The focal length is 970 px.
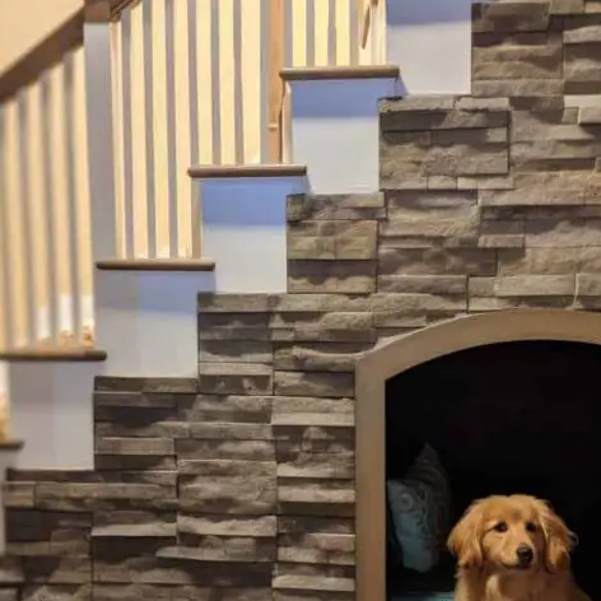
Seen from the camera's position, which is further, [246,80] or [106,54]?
[246,80]

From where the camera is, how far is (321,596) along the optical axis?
6.50 ft

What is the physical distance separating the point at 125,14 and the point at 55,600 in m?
1.23

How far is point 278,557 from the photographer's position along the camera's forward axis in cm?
199

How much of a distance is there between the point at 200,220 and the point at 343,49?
2.34ft

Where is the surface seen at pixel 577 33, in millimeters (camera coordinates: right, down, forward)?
(519, -501, 1850)

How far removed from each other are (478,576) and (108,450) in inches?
31.7

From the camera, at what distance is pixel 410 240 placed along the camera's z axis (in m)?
1.90

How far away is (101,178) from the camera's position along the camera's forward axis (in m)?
1.98

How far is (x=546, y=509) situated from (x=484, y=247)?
1.79 ft

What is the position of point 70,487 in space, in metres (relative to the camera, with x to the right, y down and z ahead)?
(-0.48, 0.39, 2.00)

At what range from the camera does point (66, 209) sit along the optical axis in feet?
6.57

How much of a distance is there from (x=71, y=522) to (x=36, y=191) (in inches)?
27.4

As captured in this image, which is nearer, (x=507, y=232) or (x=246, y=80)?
(x=507, y=232)

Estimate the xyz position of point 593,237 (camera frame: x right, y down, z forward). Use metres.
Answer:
(0.56, -0.12, 1.88)

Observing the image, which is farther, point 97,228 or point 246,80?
point 246,80

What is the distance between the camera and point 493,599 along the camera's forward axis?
1.98m

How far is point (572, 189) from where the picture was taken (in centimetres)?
187

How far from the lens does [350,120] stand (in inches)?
74.6

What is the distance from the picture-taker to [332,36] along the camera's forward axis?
194 cm

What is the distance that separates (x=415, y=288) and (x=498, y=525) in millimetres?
499
